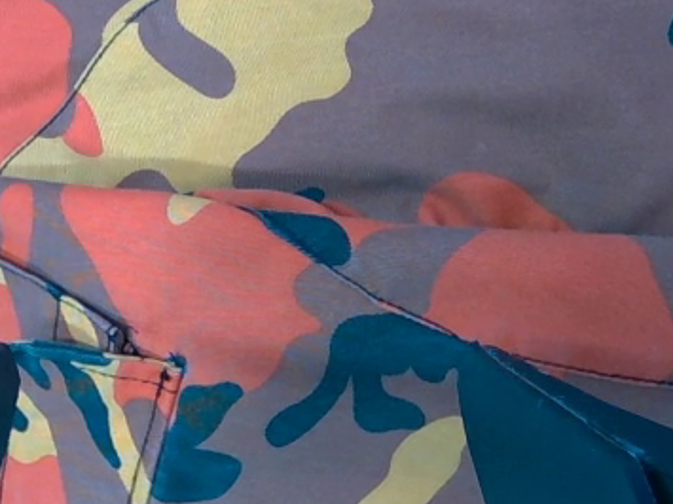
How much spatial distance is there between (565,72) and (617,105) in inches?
0.65

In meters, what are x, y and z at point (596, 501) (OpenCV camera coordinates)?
(0.032, 0.031, 0.096)

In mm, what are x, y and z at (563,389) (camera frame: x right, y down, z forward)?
(34, 21, 117)

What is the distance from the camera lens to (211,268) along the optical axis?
0.682 feet

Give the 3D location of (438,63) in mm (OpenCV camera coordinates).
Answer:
(30, -56, 228)

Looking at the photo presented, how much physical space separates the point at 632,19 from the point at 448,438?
0.130 metres

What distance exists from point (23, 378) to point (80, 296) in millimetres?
33

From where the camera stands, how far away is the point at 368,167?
234mm

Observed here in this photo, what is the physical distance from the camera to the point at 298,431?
0.734 ft

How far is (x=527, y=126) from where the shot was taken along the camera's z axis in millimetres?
226

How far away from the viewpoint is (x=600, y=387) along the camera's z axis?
0.203 meters

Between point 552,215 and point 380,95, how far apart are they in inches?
2.43

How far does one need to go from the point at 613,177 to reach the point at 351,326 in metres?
0.087

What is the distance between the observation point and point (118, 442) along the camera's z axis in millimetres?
232

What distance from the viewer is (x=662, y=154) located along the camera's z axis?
221 mm

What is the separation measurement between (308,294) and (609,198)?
0.092 m

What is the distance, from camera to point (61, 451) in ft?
0.778

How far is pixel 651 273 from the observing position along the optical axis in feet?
0.642
